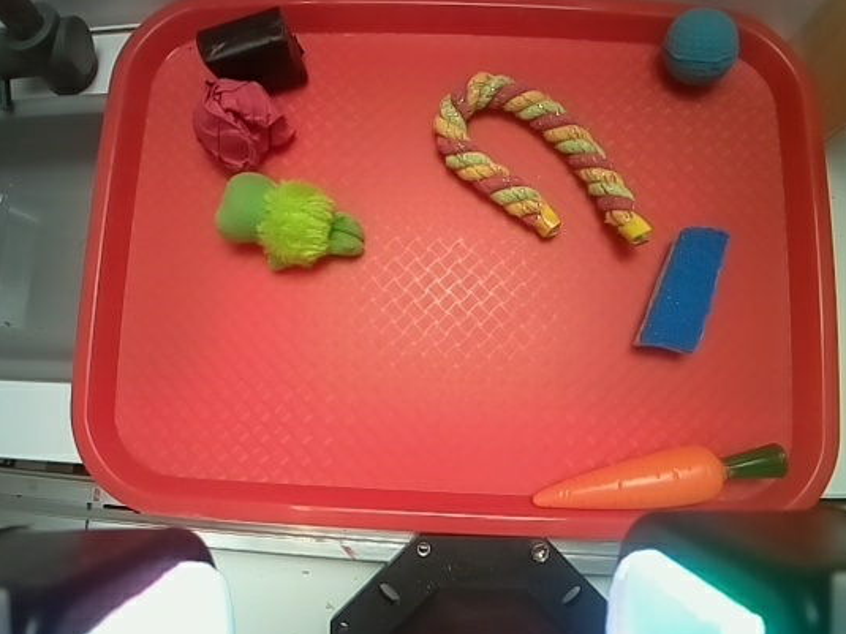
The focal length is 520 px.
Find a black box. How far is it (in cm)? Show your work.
Location: (253, 48)
Endpoints: (211, 70), (297, 44)
Apparent size = sqrt((297 - 211)^2 + (70 - 44)^2) = 90 px
True size: about 4.9 cm
Distance from the camera = focal length * true size / apparent size = 520 * 4.9 / 90 = 28.3 cm
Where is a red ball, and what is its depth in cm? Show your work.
Location: (239, 122)
Endpoints: (206, 83), (264, 157)
Apparent size = sqrt((264 - 206)^2 + (157 - 83)^2) = 94 px
True size: about 4.8 cm
Distance from the camera = focal length * true size / apparent size = 520 * 4.8 / 94 = 26.6 cm
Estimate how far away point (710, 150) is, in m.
0.292
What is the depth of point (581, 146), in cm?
27.9
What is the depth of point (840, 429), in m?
0.263
